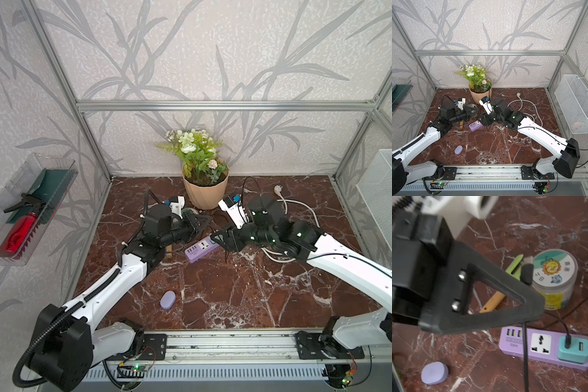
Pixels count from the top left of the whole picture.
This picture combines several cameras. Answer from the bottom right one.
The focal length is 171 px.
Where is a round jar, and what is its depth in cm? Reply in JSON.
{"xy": [554, 274], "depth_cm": 30.5}
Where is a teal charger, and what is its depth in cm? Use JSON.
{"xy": [573, 349], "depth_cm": 25.5}
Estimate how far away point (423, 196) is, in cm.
14.0
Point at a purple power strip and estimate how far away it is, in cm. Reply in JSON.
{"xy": [544, 347], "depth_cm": 31.5}
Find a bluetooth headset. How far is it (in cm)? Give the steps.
Position in the image: (435, 373)
Endpoints: (420, 377), (448, 369)
Apparent size = sqrt((448 - 420)^2 + (377 - 369)^2) = 29 px
Actual size: about 6.5 cm
Depth = focal length * actual size / apparent size = 171 * 6.5 / 29 = 38.3 cm
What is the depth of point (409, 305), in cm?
11.0
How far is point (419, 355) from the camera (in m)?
0.442
